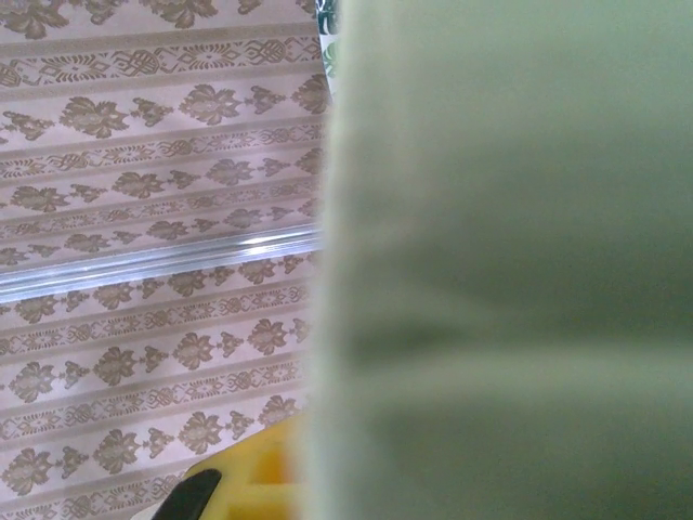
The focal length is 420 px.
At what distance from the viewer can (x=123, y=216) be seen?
0.69 m

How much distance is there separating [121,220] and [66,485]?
43.2 cm

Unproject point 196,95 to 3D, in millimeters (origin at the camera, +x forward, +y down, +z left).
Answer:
(497, -194, 181)

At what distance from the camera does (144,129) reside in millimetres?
528

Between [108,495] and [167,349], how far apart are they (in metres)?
0.24

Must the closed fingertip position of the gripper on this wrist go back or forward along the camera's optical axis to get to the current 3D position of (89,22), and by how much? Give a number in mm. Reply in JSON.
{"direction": "forward", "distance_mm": 298}

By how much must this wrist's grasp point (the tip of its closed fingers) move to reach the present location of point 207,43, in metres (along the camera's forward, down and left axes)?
(0.344, -0.261, 0.150)

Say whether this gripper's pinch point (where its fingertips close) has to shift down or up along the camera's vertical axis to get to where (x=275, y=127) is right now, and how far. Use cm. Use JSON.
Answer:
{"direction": "up", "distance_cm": 21.6}

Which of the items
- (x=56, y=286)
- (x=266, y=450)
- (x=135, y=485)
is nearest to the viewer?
(x=266, y=450)

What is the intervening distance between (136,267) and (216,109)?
41.4 cm

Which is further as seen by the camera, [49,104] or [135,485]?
[135,485]

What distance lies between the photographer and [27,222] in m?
0.64

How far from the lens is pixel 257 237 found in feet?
2.72

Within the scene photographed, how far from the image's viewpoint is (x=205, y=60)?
45.5cm

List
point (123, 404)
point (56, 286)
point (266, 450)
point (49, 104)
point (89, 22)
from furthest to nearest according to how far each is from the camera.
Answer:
point (56, 286)
point (123, 404)
point (49, 104)
point (89, 22)
point (266, 450)

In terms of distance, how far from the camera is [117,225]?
0.71 m

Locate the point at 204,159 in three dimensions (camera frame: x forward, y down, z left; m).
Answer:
(0.604, -0.143, 0.208)

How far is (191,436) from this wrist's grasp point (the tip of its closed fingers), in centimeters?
72.3

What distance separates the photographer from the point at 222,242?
0.82 metres

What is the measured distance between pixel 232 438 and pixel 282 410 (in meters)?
0.09

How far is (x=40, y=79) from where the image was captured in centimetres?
43.4

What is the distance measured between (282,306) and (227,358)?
0.14 metres

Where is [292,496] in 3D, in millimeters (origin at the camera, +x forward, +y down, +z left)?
(60, 34, 8)

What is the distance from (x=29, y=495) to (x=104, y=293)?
0.34m

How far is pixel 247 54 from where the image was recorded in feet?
1.51

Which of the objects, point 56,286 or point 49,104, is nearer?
point 49,104

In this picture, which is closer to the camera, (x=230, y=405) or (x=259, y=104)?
(x=259, y=104)
